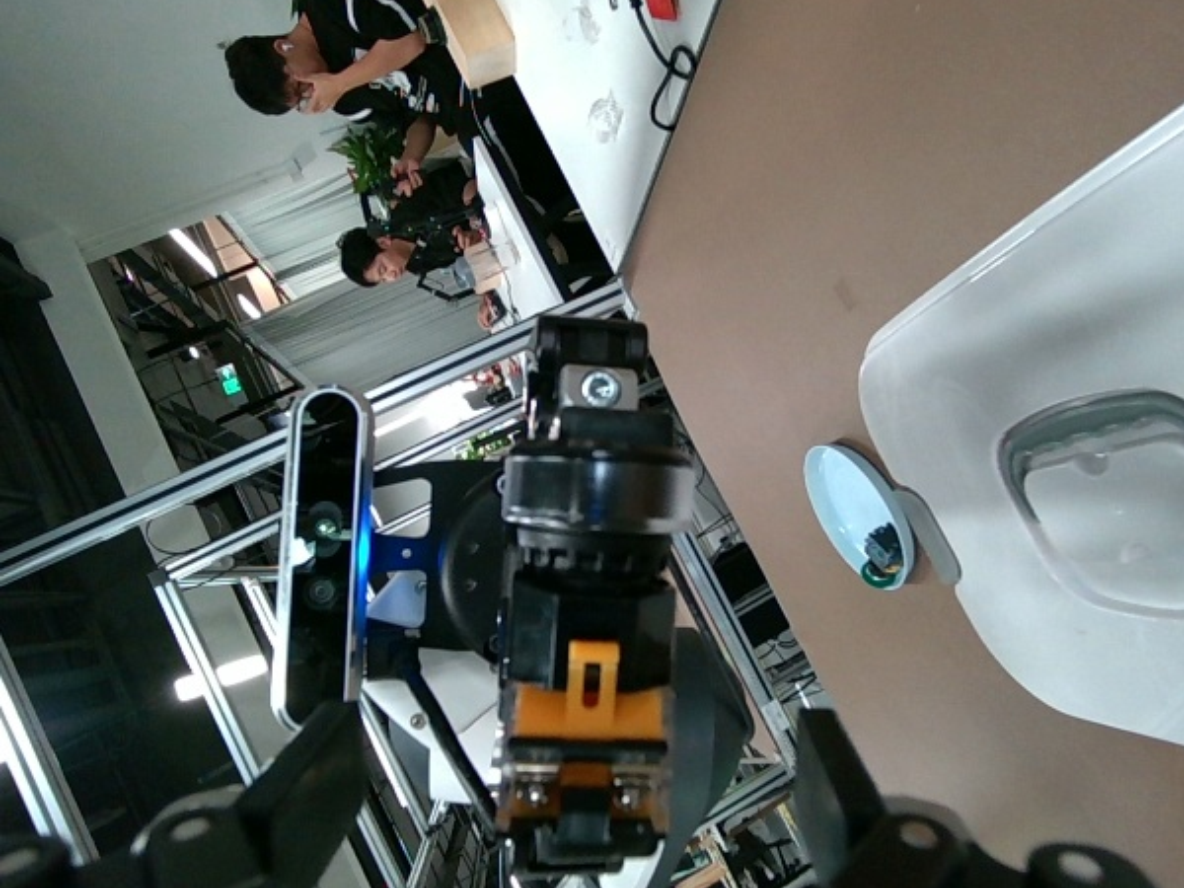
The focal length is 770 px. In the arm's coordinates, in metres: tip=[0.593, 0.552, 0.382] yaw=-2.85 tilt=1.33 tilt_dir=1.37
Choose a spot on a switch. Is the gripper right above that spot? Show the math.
Switch: pixel (585, 713)
Where the gripper would land: right of the image
Offset right in the image ≈ 0.001 m
Offset up in the image ≈ 0.039 m
Image right, in the arm's axes = (cos(yaw), sin(yaw)) = (cos(-2.85), sin(-2.85)) = (-0.958, -0.287)
Image up, in the arm's axes = (-sin(yaw), cos(yaw)) = (0.287, -0.958)
Move = offset right * image right + offset up * image up = 0.001 * (-0.958, -0.287) + 0.039 * (0.287, -0.958) = (0.010, -0.038) m
Goal = tip + move = (0.593, 0.552) + (0.010, -0.038) = (0.603, 0.514) m
Distance to move = sqrt(0.010^2 + (-0.038)^2) = 0.039 m
Lined up (within 0.02 m)? 0.039 >= 0.02, so no
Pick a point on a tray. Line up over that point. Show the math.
Tray: pixel (1104, 308)
Where the gripper would land: right of the image
Offset right in the image ≈ -0.042 m
Offset up in the image ≈ -0.050 m
Image right, in the arm's axes = (cos(yaw), sin(yaw)) = (cos(-2.85), sin(-2.85)) = (-0.958, -0.287)
Image up, in the arm's axes = (-sin(yaw), cos(yaw)) = (0.287, -0.958)
Move = offset right * image right + offset up * image up = -0.042 * (-0.958, -0.287) + (-0.050) * (0.287, -0.958) = (0.026, 0.060) m
Goal = tip + move = (0.593, 0.552) + (0.026, 0.060) = (0.619, 0.612) m
Distance to move = sqrt(0.026^2 + 0.060^2) = 0.065 m
Lined up before moving (within 0.02 m)? 0.065 >= 0.02, so no
